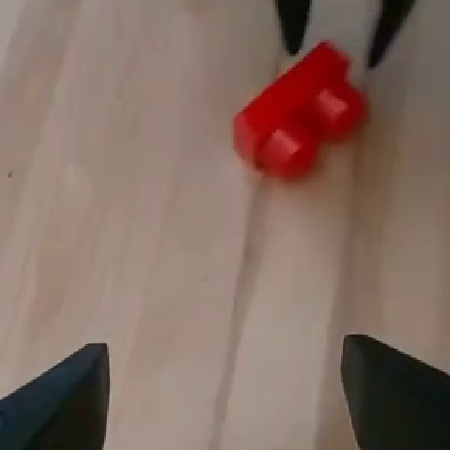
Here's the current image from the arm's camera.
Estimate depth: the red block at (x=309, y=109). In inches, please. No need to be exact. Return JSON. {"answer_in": 10}
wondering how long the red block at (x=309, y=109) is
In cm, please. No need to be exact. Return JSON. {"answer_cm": 6}
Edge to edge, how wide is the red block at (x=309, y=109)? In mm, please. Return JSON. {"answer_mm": 40}
